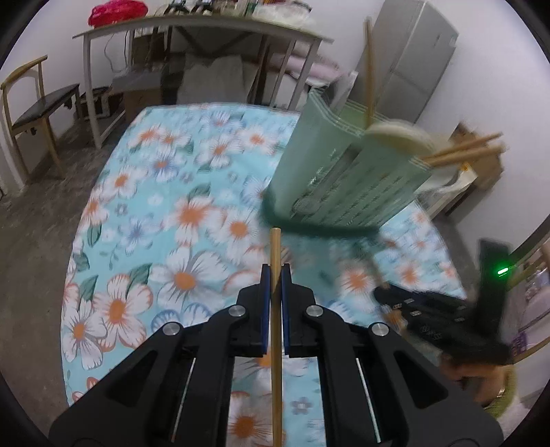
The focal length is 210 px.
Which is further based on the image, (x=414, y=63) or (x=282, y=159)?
(x=414, y=63)

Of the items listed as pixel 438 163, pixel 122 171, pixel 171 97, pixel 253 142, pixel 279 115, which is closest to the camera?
pixel 438 163

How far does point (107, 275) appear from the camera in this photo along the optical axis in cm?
14.4

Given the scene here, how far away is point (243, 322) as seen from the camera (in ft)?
0.232

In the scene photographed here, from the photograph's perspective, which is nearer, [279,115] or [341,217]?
[341,217]

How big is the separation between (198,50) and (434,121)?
2.374 metres

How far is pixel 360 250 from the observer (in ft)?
0.827

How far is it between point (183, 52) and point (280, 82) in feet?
3.085

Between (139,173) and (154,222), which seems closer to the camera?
(154,222)

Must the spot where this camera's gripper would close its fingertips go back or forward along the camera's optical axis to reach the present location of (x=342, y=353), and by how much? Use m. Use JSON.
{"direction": "back", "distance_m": 0.078}

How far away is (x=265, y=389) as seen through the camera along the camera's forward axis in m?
0.130

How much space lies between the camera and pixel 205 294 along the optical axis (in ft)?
0.540

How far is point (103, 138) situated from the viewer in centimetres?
89.2

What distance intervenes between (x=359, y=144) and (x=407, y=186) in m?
0.094

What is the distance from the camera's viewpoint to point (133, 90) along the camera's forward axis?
0.791 meters

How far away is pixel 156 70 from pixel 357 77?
1909mm

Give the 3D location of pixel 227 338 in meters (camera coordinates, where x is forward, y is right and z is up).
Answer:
(0.060, -0.016, -0.039)

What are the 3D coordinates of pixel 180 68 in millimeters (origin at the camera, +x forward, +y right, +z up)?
(1149, -707, 1105)

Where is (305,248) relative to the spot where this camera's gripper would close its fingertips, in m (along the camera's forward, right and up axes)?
(0.093, 0.032, 0.004)

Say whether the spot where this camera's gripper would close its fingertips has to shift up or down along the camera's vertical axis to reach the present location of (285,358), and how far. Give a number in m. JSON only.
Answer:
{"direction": "down", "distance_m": 0.083}

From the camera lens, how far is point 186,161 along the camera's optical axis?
261mm

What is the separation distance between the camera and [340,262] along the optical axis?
9.07 inches

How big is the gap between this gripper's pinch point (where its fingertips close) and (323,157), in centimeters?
9.4

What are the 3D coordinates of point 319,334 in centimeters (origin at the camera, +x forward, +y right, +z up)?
(6.5, 1.5, -4.0)

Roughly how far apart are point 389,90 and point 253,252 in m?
2.046

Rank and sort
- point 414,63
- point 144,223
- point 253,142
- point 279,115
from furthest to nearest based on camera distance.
1. point 414,63
2. point 279,115
3. point 253,142
4. point 144,223

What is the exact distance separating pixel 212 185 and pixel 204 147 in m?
0.079
